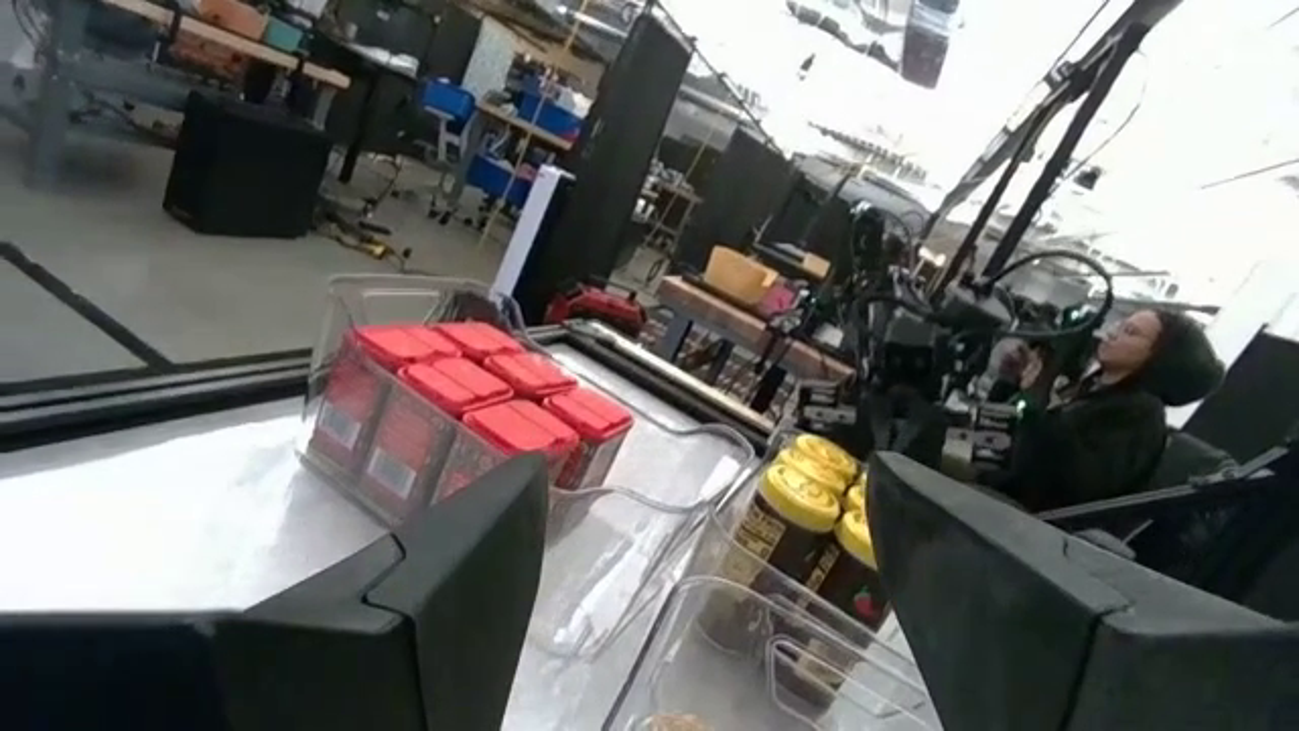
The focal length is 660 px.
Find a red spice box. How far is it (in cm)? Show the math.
Location: (380, 348)
Endpoints: (308, 447), (418, 327)
Span in pixels = √((418 − 308)² + (447 − 327)²) = 163 px
Physical span ≈ 9.6 cm
Distance from the camera = focal length × physical span / span in pixels = 660 × 9.6 / 163 = 38.9 cm
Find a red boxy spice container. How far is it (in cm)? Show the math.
Location: (597, 417)
Endpoints: (585, 390), (599, 484)
Span in pixels = √((599 − 585)² + (484 − 390)²) = 95 px
Physical span ≈ 6.5 cm
Distance from the camera = focal length × physical span / span in pixels = 660 × 6.5 / 95 = 45.2 cm
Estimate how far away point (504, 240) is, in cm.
569.8
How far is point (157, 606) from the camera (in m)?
0.266
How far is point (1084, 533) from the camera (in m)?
0.688
